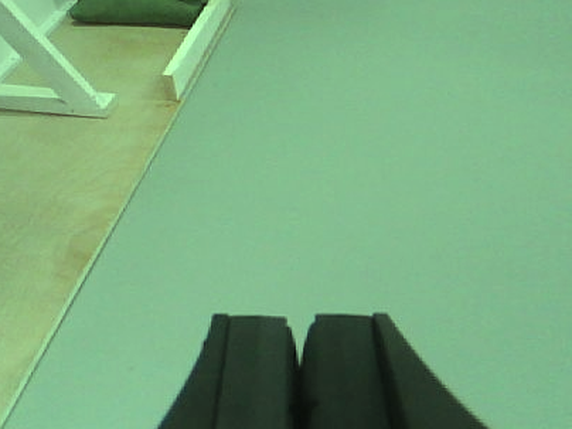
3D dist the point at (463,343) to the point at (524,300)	17 cm.
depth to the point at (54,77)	181 cm.
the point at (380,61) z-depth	209 cm.
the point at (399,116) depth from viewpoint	185 cm.
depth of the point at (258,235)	150 cm.
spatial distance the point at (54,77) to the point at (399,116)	90 cm.
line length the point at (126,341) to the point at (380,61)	120 cm.
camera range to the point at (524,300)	134 cm.
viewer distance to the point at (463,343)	126 cm.
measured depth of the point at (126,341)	128 cm.
